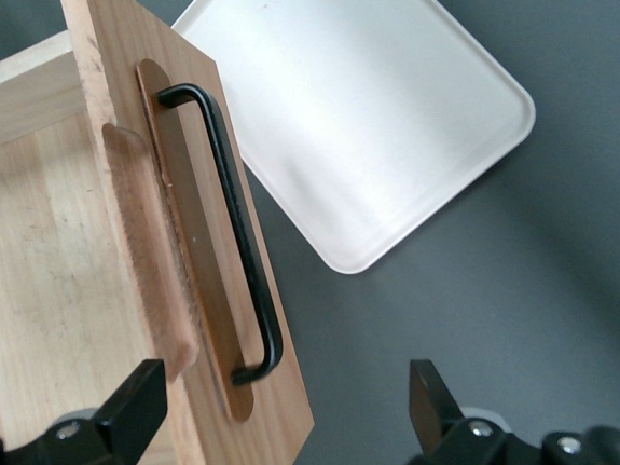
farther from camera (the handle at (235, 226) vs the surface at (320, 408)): the surface at (320, 408)
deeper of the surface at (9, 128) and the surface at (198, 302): the surface at (9, 128)
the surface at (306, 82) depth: 47.2 cm
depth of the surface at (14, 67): 25.3 cm
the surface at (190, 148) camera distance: 24.6 cm
